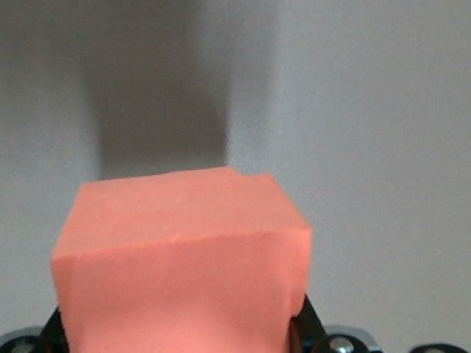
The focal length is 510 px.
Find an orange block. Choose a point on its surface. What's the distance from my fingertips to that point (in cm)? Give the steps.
Where the fingertips would meet: at (189, 294), depth: about 16.4 cm
Orange block: at (180, 268), depth: about 12.0 cm
Ahead = object depth - fingertip depth = 12.0 - 16.4 = -4.4 cm
Right of the fingertips: about 0.1 cm
Down from the fingertips: about -2.2 cm
Distance = sqrt(ahead^2 + right^2 + down^2) = sqrt((-4.4)^2 + 0.1^2 + (-2.2)^2) = 4.9 cm
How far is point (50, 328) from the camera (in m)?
0.12
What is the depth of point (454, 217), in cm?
27.6
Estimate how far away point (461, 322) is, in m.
0.29
